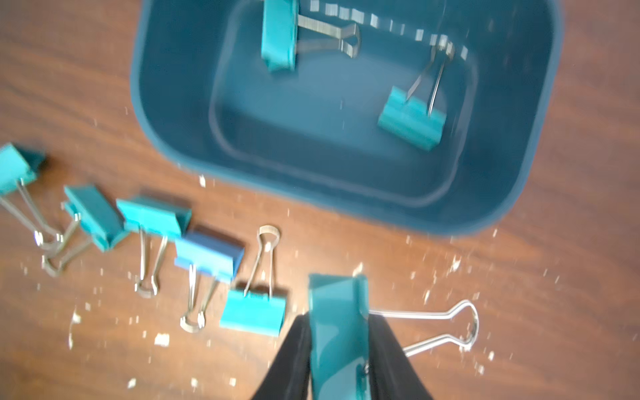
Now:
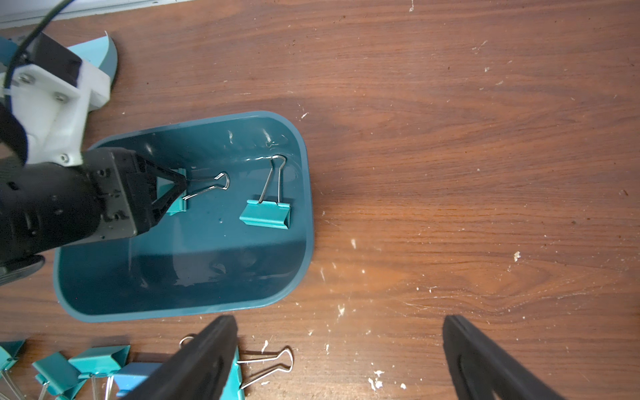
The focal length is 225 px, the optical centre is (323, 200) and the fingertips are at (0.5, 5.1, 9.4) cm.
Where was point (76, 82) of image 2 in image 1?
out of view
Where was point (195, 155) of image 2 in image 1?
out of view
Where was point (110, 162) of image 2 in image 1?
out of view
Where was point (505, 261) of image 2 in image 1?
out of view
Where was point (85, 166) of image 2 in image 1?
out of view
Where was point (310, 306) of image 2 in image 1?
[422, 248]
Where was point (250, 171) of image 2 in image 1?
[397, 52]
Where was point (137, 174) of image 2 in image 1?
out of view
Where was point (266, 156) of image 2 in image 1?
[430, 39]
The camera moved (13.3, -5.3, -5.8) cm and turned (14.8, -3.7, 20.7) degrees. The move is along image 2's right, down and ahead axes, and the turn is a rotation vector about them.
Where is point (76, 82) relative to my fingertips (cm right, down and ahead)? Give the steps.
Match in image 1: out of view, so can't triangulate
Depth by eye: about 18.2 cm
Right of the camera: about -20.2 cm
Down from the camera: about -8.9 cm
Offset = (right, down, depth) - fingertips = (-20.2, -8.9, 18.2) - (0.5, 5.1, 9.4) = (-20.7, -14.0, 8.8) cm
Would the fingertips close on that exact spot? no
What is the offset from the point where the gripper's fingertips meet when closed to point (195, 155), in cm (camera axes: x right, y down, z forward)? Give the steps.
Match in image 1: out of view, so can't triangulate
Depth by eye: about 26.2 cm
Right of the camera: about -15.0 cm
Down from the camera: about -5.0 cm
Offset = (right, down, depth) - fingertips = (-15.0, -5.0, 26.2) - (0.5, 5.1, 9.4) = (-15.5, -10.1, 16.8) cm
Would the fingertips close on that exact spot? no
